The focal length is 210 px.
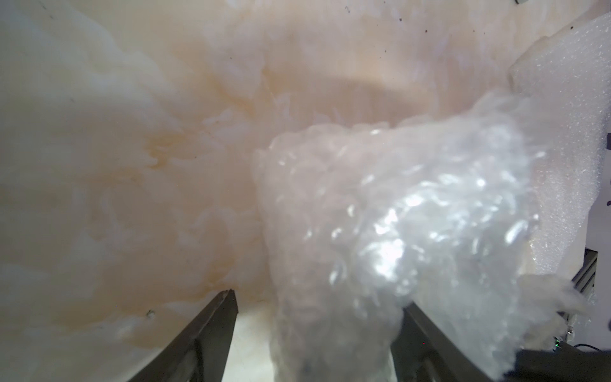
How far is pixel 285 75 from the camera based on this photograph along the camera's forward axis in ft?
0.334

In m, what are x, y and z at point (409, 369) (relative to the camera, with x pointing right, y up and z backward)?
(0.038, -0.063, -0.078)

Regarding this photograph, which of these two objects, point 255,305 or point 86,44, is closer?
point 86,44

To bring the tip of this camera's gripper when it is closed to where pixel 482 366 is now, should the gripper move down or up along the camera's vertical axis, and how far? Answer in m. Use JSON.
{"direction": "down", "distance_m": 0.024}

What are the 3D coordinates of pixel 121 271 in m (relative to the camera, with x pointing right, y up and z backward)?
(-0.069, -0.030, -0.079)

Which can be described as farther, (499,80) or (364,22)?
(499,80)

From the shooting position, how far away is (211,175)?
0.091 meters

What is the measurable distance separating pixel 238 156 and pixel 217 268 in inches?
1.88

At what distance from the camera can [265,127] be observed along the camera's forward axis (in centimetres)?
10.0

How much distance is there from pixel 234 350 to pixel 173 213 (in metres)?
0.069

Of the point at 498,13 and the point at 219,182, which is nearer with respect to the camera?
the point at 219,182

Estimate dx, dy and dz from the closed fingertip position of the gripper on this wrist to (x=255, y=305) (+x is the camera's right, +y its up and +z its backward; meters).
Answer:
(-0.026, -0.005, -0.010)

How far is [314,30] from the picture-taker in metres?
0.107

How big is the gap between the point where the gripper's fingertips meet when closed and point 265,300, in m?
0.025

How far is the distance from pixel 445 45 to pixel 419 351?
0.183 meters

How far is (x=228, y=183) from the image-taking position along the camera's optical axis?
0.094 meters

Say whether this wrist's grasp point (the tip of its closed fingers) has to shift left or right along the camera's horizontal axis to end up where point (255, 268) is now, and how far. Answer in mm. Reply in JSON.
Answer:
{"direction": "left", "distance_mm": 25}

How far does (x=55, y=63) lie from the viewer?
0.067 metres

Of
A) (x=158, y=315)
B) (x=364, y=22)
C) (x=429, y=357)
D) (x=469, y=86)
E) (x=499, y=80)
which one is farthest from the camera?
(x=499, y=80)

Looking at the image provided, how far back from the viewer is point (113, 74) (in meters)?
0.073

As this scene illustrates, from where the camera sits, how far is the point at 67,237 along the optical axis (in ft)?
0.235

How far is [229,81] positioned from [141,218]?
2.43 inches

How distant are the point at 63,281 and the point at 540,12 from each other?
41.7 centimetres

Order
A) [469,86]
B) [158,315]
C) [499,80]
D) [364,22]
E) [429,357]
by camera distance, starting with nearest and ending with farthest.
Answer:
[429,357] → [158,315] → [364,22] → [469,86] → [499,80]

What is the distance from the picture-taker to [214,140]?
0.295ft

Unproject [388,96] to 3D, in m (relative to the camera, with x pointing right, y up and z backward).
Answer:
(0.052, 0.052, -0.134)

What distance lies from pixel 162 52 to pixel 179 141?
0.101 feet
